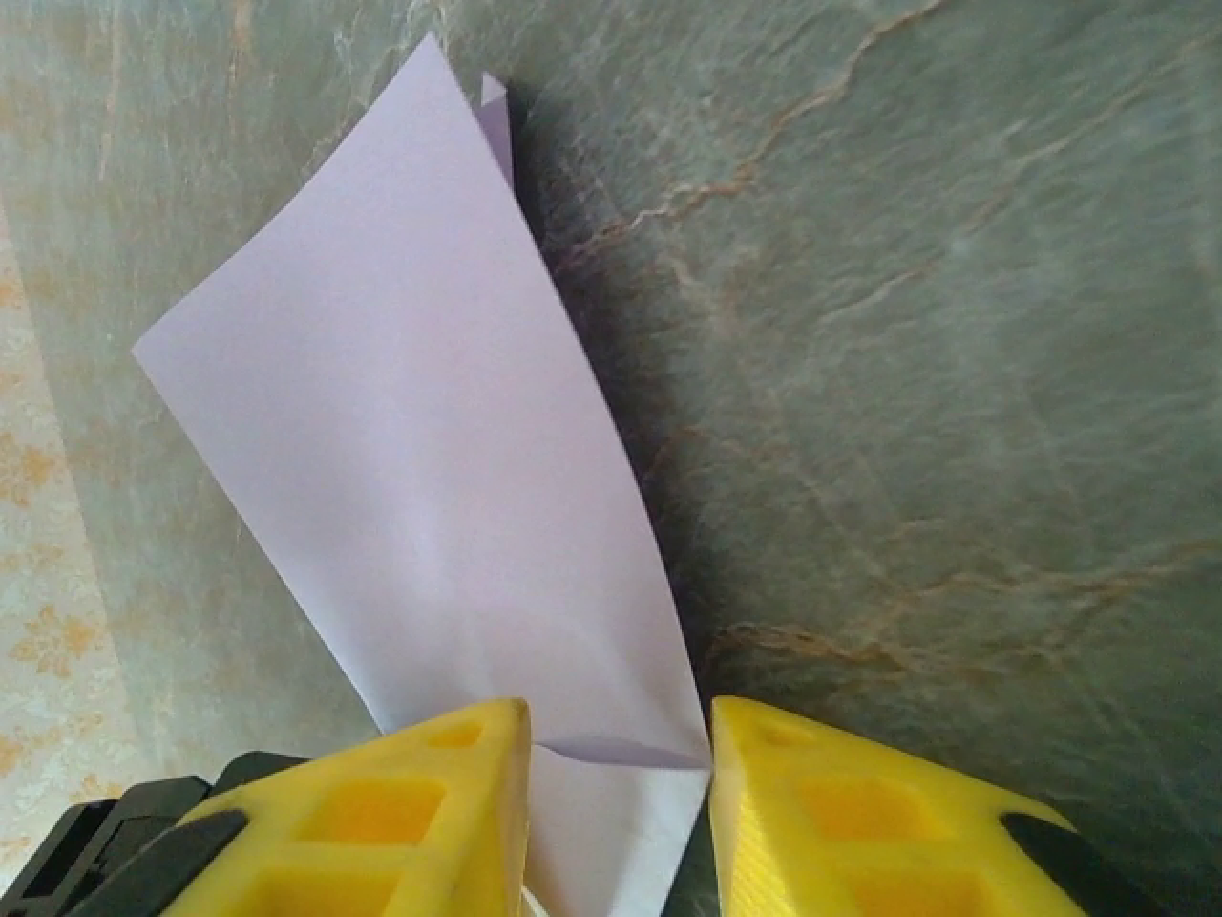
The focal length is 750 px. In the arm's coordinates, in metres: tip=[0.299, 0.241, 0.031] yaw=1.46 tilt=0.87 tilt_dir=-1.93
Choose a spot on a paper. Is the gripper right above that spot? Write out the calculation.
Paper: at (485, 524)
Spot straight below the gripper: (679, 701)
Offset right in the image: about -0.037 m
Offset up in the image: about 0.016 m
Image right, in the arm's axes = (cos(yaw), sin(yaw)) = (cos(1.46), sin(1.46)) = (0.111, 0.994)
Image up, in the arm's axes = (-sin(yaw), cos(yaw)) = (-0.994, 0.111)
Move = offset right * image right + offset up * image up = -0.037 * (0.111, 0.994) + 0.016 * (-0.994, 0.111) = (-0.020, -0.035) m
Goal = tip + move = (0.299, 0.241) + (-0.020, -0.035) = (0.279, 0.206) m
Length of the move = sqrt((-0.020)^2 + (-0.035)^2) = 0.040 m
Lined up (within 0.02 m)? 0.040 >= 0.02, so no
